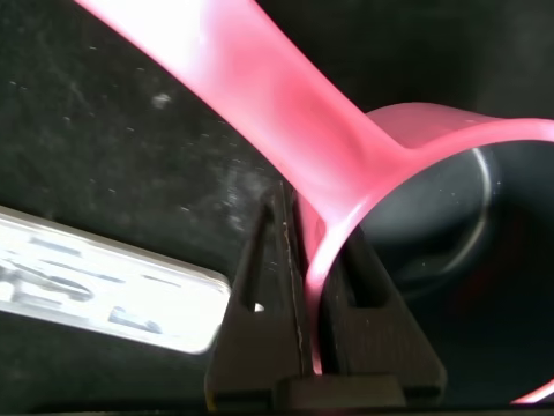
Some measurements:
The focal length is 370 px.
(1) How much distance separates the camera from the slim white case near (x=53, y=277)? Use a full sentence.
Solution: From where the picture was taken, the slim white case near (x=53, y=277) is about 135 millimetres away.
(2) I'd like the distance from the camera to the point at (x=17, y=354). Use a full sentence.
Solution: From the viewpoint of this photo, the point at (x=17, y=354) is 153 millimetres away.
(3) Not the pixel distance, the real one: how far is the point at (x=425, y=35) from the slim white case near (x=53, y=277)? Use a full sentence.
Solution: The actual distance between the point at (x=425, y=35) and the slim white case near (x=53, y=277) is close to 169 millimetres.
(4) depth from camera for the point at (x=425, y=35)
Use a full sentence.
Solution: The z-distance from the camera to the point at (x=425, y=35) is 146 millimetres.
(5) What depth does the camera see the point at (x=111, y=109) at? Use a full sentence.
Solution: Looking through the camera, the point at (x=111, y=109) is about 129 millimetres away.
(6) Is the point at (x=96, y=127) farther from the camera than the point at (x=232, y=209)? (yes/no)
Solution: no
(7) Could you check which is nearer to the camera, the point at (x=9, y=106) or the point at (x=252, y=216)? Use a full sentence.
Solution: Checking the point at (x=9, y=106) against the point at (x=252, y=216), the one with less depth is the point at (x=9, y=106).
